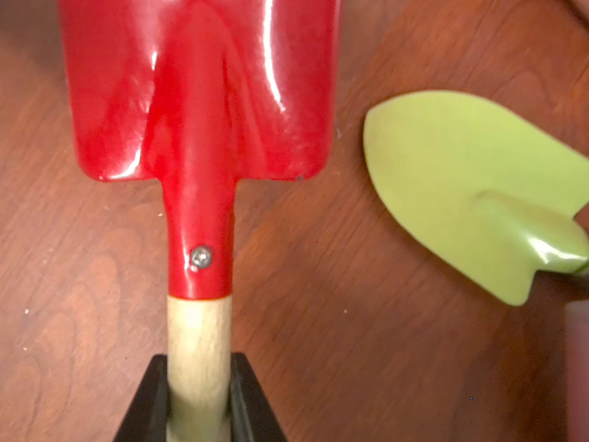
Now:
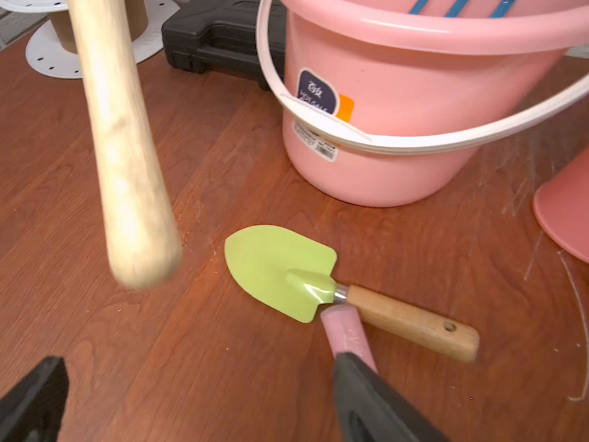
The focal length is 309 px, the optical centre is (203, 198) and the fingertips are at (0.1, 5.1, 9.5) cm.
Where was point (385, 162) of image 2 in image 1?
out of view
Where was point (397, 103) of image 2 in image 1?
out of view
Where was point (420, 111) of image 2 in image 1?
out of view
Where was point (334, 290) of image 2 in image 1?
out of view
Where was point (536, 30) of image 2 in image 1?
out of view
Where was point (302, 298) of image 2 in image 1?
[507, 251]
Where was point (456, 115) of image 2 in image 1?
out of view
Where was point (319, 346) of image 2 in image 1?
[514, 335]
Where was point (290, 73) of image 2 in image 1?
out of view
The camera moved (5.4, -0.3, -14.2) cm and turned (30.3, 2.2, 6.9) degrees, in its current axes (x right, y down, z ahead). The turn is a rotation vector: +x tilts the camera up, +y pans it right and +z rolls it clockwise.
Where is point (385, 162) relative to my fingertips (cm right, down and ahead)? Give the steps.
Match in image 1: out of view, so can't triangulate
Estimated depth ≈ 24.7 cm
Right of the camera ≈ 14.6 cm
Down from the camera ≈ -2.7 cm
Offset = (right, down, depth) - fingertips = (14.6, -2.7, 24.7) - (0.1, 5.1, 9.5) = (14.5, -7.8, 15.2) cm
Between the fingers? no
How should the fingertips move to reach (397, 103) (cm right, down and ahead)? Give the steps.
Match in image 1: out of view, so can't triangulate
Estimated depth ≈ 19.8 cm
Right of the camera ≈ 12.5 cm
Down from the camera ≈ -5.7 cm
Offset = (right, down, depth) - fingertips = (12.5, -5.7, 19.8) - (0.1, 5.1, 9.5) = (12.4, -10.8, 10.3) cm
Between the fingers? no
